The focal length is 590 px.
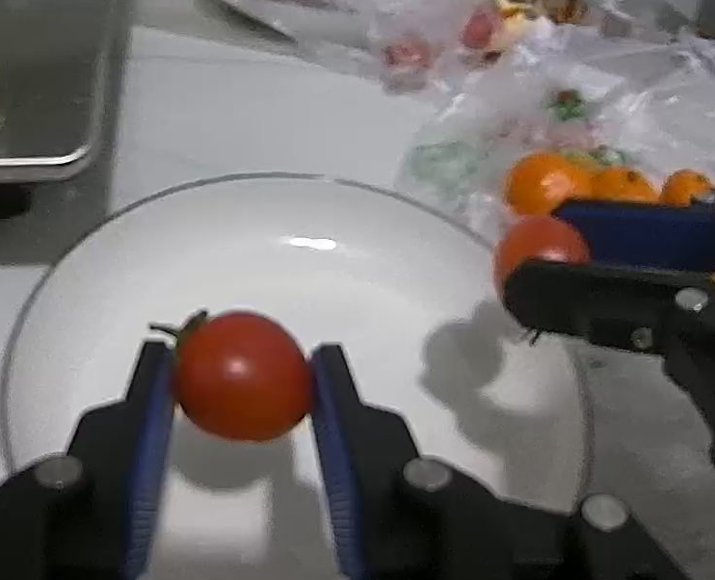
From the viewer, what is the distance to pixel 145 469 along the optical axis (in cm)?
8.6

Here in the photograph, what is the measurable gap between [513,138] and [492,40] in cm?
13.9

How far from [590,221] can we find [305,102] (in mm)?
222

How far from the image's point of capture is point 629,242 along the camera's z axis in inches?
6.15

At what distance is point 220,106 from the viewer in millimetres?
317

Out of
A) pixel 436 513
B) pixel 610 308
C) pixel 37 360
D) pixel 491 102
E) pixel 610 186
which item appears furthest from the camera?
pixel 491 102

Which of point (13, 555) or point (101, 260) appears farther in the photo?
point (101, 260)

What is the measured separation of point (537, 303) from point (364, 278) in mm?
96

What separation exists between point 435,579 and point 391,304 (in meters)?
0.158

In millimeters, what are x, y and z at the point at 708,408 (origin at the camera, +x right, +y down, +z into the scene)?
(69, 24, 99)

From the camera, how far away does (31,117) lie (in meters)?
0.166

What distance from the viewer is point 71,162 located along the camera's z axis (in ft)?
0.544

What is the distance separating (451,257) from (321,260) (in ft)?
0.164

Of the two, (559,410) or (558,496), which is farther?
(559,410)

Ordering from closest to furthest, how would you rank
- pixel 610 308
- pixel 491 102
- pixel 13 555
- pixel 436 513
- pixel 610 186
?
pixel 13 555 → pixel 436 513 → pixel 610 308 → pixel 610 186 → pixel 491 102

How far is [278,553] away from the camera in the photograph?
15.4 cm

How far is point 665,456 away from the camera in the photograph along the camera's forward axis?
20.8cm

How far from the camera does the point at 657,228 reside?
0.150 metres

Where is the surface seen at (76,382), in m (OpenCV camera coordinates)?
(-0.083, 0.030, 0.163)

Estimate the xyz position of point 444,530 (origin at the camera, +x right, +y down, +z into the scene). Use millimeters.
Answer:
(13, 33, 75)

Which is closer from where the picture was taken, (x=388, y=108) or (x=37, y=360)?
(x=37, y=360)

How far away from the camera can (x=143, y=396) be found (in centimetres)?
9.8
